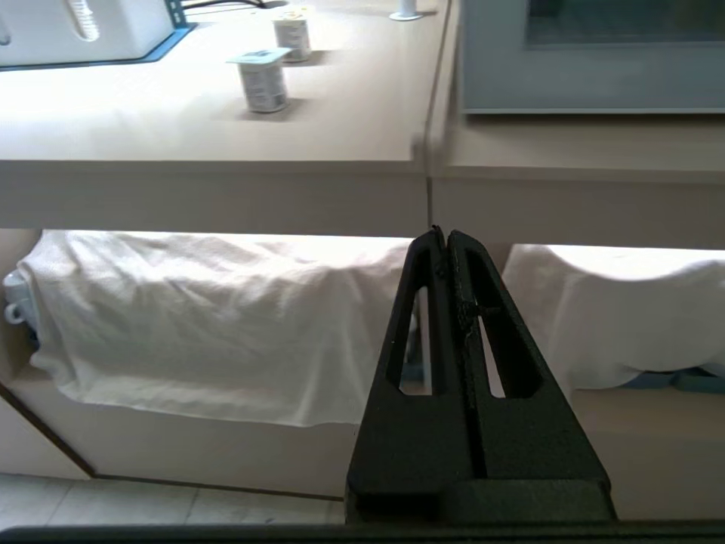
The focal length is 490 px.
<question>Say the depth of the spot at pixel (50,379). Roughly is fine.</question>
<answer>It's about 39 in away.</answer>
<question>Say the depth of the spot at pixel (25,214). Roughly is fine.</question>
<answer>It's about 25 in away.</answer>
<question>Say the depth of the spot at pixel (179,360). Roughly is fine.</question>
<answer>It's about 37 in away.</answer>
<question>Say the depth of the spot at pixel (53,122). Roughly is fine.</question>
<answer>It's about 25 in away.</answer>
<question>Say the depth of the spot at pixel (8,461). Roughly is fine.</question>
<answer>It's about 48 in away.</answer>
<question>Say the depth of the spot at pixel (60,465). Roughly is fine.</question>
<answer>It's about 47 in away.</answer>
